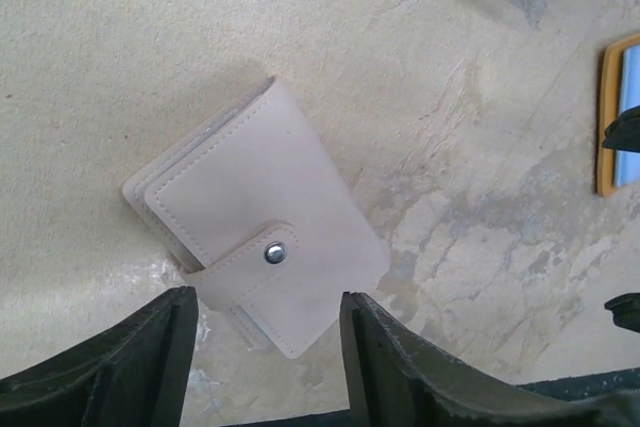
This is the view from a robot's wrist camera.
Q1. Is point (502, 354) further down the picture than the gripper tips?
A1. yes

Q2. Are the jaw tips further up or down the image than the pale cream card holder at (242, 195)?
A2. down

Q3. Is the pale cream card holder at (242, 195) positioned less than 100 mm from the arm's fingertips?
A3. yes

